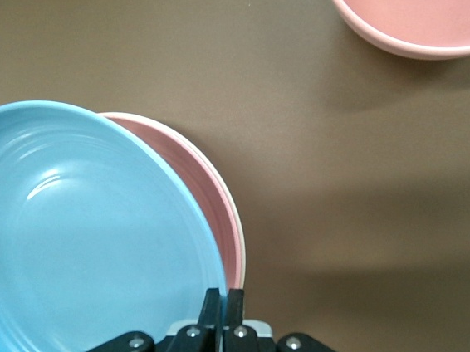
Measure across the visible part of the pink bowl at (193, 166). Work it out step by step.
True size ≈ 12.3 cm
Edges: (138, 115), (244, 259)
Size in the image = √((244 − 138)² + (259 − 115)²) = 179 px
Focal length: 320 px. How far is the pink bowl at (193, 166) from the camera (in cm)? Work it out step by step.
Distance from the camera = focal length × true size / size in the image = 320 × 12.3 / 179 = 22.0 cm
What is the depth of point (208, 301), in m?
0.143
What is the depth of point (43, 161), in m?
0.163
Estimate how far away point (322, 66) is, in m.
0.211
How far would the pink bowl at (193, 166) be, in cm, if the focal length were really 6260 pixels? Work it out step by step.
Distance from the camera = focal length × true size / size in the image = 6260 × 12.3 / 179 = 430.2 cm
